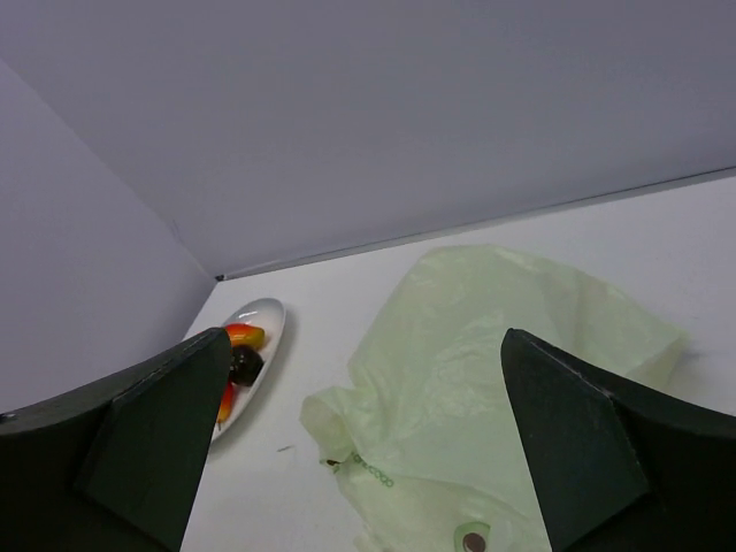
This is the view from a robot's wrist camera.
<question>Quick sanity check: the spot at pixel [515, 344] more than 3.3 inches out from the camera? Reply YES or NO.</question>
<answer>YES.</answer>
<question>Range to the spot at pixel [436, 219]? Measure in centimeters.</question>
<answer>83.7 centimeters or so.</answer>
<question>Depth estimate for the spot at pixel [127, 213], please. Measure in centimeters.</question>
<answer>That's 96.7 centimeters.</answer>
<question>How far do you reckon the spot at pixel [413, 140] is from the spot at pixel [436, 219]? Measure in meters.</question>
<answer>That's roughly 0.167 meters.</answer>
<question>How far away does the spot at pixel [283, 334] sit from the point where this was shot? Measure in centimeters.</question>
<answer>Roughly 82.3 centimeters from the viewpoint.</answer>
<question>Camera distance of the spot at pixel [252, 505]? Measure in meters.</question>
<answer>The spot at pixel [252, 505] sits about 0.589 meters away.</answer>
